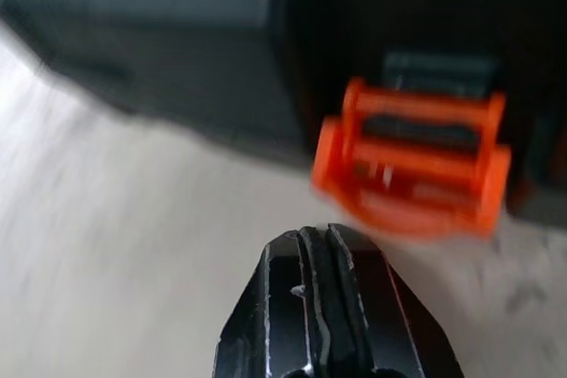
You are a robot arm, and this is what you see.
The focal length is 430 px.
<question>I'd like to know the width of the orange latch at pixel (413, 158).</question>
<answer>2.9cm</answer>
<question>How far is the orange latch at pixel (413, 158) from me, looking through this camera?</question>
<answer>6.6cm</answer>
